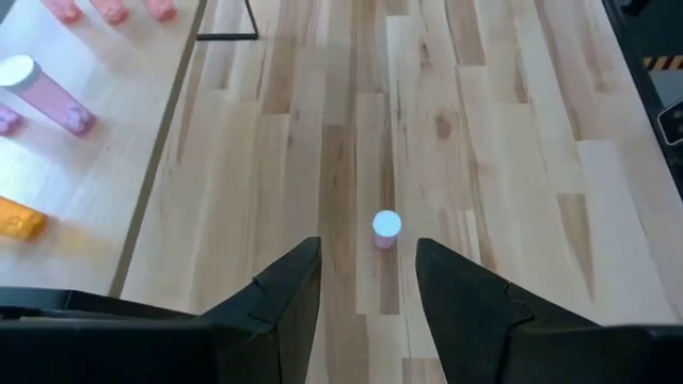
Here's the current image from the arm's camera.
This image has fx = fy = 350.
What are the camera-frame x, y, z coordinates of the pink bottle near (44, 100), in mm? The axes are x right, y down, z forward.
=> (-297, -93, 339)
